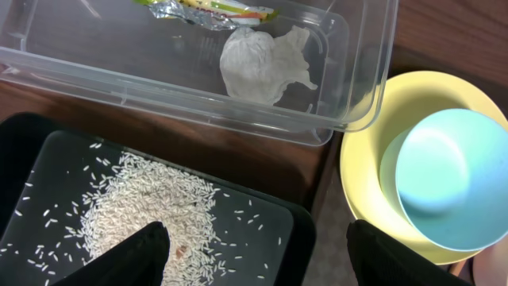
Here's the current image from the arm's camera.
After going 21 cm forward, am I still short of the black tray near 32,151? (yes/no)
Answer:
No
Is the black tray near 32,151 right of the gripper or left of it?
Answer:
Left
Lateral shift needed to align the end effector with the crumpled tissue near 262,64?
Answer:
0.6 cm to the right
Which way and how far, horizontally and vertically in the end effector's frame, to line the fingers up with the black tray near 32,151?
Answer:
20.4 cm to the left, then 3.7 cm down
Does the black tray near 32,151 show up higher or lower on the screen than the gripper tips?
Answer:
Higher
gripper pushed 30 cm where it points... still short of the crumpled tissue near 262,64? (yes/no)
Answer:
No
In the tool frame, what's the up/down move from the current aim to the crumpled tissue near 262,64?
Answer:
3.5 cm up
